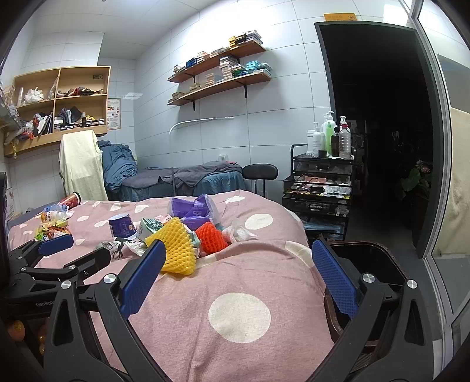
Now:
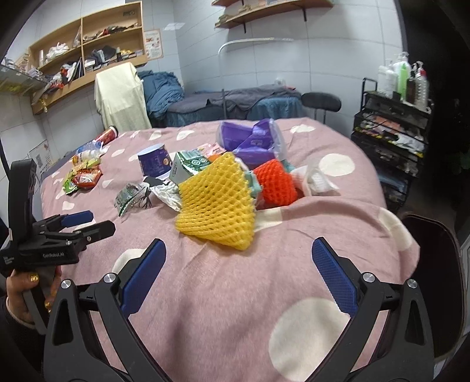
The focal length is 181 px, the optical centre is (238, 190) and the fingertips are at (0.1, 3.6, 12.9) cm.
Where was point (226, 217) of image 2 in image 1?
[177, 255]
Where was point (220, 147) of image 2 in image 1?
[171, 217]
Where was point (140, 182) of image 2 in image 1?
[112, 240]
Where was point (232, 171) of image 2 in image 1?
[179, 227]
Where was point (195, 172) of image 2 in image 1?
[155, 231]
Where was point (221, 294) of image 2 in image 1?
[177, 294]
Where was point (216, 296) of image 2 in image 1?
[174, 296]
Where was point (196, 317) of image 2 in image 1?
[162, 307]
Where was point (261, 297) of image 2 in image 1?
[201, 294]
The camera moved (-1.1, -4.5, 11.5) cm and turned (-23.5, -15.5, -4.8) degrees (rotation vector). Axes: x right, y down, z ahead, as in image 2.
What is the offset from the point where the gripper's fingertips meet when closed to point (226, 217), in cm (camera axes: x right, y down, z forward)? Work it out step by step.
In image 1: (177, 255)
Lens distortion: too large to triangulate
Depth: about 17.3 cm
Right of the camera = (x - centre x) * depth / focal length = (226 - 238) * 17.3 / 181 = -1.1 cm
Down from the camera = (y - centre y) * depth / focal length = (217 - 190) * 17.3 / 181 = 2.6 cm
Offset = (right, down, depth) - fingertips = (-1.1, 2.6, 17.3) - (0.1, 3.6, 12.9) = (-1.2, -1.0, 4.4) cm
Between the fingers? no
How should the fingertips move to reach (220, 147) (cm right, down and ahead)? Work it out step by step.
In image 1: (171, 217)
Lens distortion: small
Corrected for the turn = (171, 217) rotated by (23.5, 15.5, 4.8) degrees = (223, 138)
Parallax in y = 138 - 147 = -9 px, too small to triangulate
Depth: about 33.9 cm
Right of the camera = (x - centre x) * depth / focal length = (220 - 238) * 33.9 / 181 = -3.4 cm
Down from the camera = (y - centre y) * depth / focal length = (147 - 190) * 33.9 / 181 = -8.1 cm
Offset = (right, down, depth) - fingertips = (-3.4, -8.1, 33.9) - (0.1, 3.6, 12.9) = (-3.5, -11.7, 21.0) cm
Between the fingers? no
